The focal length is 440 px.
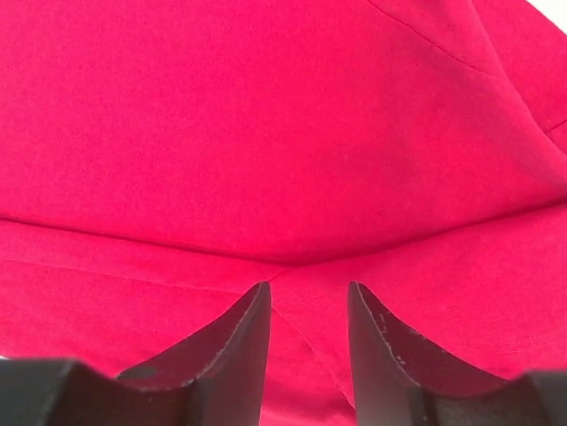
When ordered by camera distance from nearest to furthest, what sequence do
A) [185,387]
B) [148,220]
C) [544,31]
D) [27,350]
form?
[185,387] < [544,31] < [148,220] < [27,350]

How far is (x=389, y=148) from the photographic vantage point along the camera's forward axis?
26.1 cm

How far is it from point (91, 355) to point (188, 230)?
12.5 centimetres

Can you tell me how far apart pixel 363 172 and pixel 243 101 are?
0.287 ft

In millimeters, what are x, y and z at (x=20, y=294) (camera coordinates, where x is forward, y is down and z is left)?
(335, 61, 197)

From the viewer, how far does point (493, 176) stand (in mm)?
245

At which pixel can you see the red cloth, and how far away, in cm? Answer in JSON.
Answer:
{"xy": [285, 112], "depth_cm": 27.5}

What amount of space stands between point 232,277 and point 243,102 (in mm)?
112

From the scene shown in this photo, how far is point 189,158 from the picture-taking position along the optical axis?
29.4cm

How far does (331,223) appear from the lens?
0.274 m

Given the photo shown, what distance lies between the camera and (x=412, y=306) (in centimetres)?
25.6

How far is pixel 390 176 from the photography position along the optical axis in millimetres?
262

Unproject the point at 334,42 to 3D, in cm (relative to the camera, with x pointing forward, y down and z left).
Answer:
(26.1, -10.0, -3.0)

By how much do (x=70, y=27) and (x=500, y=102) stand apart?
27.6cm

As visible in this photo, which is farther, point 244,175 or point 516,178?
point 244,175

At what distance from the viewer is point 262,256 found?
0.936ft

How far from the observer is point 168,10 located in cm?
28.8

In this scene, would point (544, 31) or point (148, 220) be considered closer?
point (544, 31)
